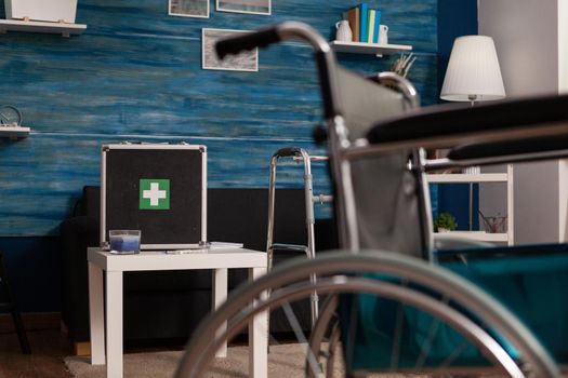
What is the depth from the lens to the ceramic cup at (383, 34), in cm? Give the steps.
Edges: (383, 24), (382, 44)
Real size across the line of sight ≈ 11.9 cm
Size in pixels = √((383 - 382)² + (44 - 24)²) = 20 px
Focal length ≈ 900 px
Depth = focal length · real size / size in pixels = 900 · 11.9 / 20 = 535.5 cm
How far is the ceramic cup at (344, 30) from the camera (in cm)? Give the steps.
Edges: (343, 19), (343, 41)
Real size across the line of sight ≈ 12.7 cm
Size in pixels = 41 - 19 = 22 px
Depth = focal length · real size / size in pixels = 900 · 12.7 / 22 = 519.5 cm
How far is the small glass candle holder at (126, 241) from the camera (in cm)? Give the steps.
Edges: (108, 241), (140, 241)
Real size across the line of sight ≈ 11.7 cm
Size in pixels = 140 - 108 = 32 px
Depth = focal length · real size / size in pixels = 900 · 11.7 / 32 = 329.1 cm
